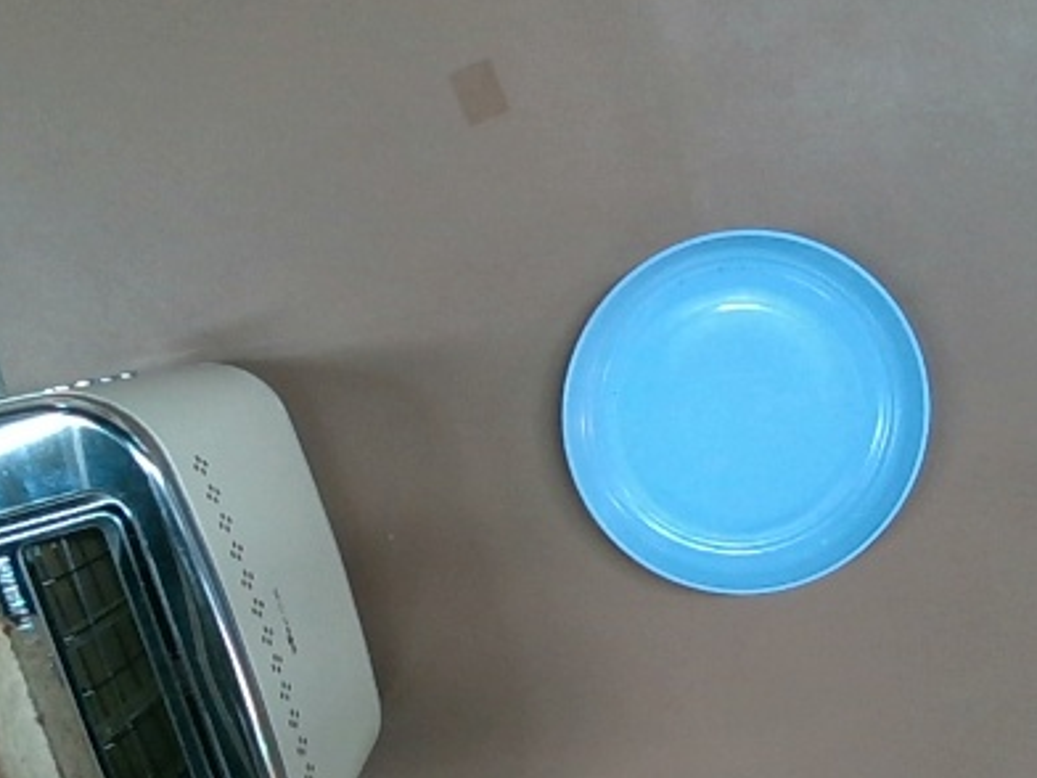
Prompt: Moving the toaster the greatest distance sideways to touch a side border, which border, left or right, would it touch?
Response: Right.

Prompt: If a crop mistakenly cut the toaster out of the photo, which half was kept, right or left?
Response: Right.

